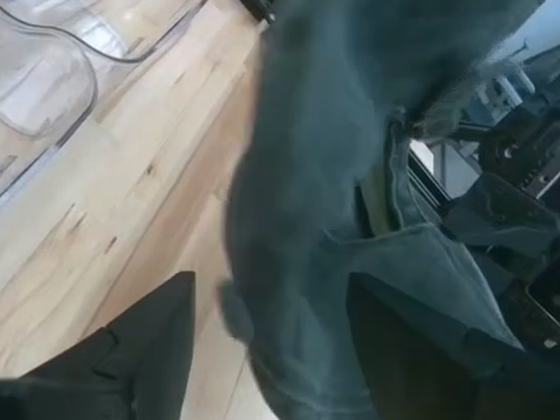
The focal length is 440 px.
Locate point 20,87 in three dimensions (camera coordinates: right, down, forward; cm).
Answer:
(-18.1, -8.6, 28.9)

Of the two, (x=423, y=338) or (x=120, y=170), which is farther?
(x=120, y=170)

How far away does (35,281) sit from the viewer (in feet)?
0.818

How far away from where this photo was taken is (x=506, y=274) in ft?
1.015

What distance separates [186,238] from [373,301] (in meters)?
0.274

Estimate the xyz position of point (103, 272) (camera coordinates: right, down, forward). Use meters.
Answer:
(-0.120, 0.042, 0.284)

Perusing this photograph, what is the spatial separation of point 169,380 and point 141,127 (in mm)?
314

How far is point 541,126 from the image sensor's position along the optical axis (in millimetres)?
293

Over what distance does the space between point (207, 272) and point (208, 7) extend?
32.3 cm

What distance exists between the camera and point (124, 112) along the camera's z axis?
35.0 cm

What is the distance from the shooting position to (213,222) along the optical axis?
1.242ft

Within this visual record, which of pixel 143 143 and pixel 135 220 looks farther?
pixel 143 143

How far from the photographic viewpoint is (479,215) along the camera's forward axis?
284mm

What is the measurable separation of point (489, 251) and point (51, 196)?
294 mm

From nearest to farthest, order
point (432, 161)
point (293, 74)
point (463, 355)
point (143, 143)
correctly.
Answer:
point (463, 355) → point (293, 74) → point (143, 143) → point (432, 161)

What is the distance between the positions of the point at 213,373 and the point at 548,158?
26.7cm

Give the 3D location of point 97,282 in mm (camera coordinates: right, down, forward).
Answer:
(-121, 48, 279)

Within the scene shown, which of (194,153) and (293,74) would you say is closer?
(293,74)

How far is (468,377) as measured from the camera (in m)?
0.063

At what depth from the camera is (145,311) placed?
0.258 feet

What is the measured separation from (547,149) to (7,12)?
15.06 inches

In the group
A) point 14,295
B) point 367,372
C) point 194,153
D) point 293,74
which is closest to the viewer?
point 367,372

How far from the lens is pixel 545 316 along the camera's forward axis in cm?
29.2
